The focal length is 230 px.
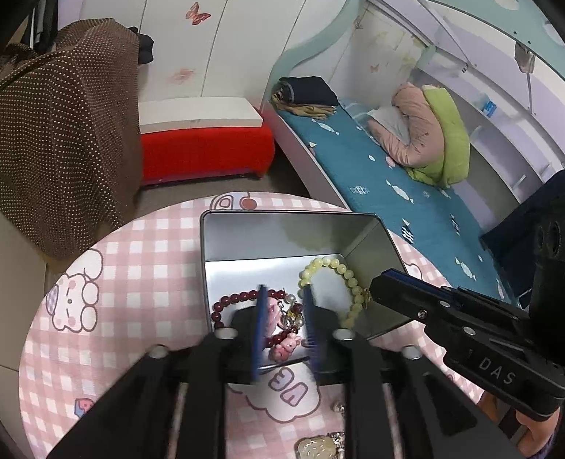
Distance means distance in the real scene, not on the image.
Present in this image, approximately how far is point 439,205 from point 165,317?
4.543 feet

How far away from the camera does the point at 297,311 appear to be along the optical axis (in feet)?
0.587

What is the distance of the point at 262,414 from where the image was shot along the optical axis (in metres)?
0.124

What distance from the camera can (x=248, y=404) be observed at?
12.6 cm

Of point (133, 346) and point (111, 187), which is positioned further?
point (111, 187)

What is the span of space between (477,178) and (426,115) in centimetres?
64.5

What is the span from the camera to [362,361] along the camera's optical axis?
2.40 inches

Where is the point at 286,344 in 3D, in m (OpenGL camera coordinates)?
(0.003, -0.086, -0.155)

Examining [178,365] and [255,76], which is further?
[255,76]

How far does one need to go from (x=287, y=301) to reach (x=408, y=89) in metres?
1.495

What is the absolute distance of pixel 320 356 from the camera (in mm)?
69

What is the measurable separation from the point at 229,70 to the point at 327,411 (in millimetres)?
1395

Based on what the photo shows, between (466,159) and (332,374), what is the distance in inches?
61.61

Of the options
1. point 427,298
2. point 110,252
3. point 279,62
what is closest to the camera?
point 427,298

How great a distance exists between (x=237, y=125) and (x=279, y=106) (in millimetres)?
286

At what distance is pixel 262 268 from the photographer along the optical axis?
0.197 meters

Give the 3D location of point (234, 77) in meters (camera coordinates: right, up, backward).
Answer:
(-0.276, 0.869, -1.063)

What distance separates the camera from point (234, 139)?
1.028 meters

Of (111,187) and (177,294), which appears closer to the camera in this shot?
(177,294)

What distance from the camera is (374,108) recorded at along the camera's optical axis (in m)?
1.588

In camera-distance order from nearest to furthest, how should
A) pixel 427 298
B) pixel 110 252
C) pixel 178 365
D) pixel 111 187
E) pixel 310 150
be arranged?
pixel 178 365, pixel 427 298, pixel 110 252, pixel 111 187, pixel 310 150

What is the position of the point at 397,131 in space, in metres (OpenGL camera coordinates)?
(0.697, 0.601, -1.160)

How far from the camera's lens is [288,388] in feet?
0.464
